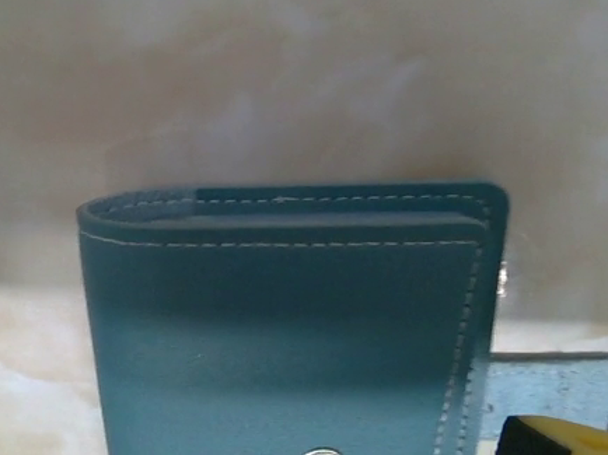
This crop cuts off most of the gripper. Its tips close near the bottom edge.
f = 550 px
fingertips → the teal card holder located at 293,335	2 cm.
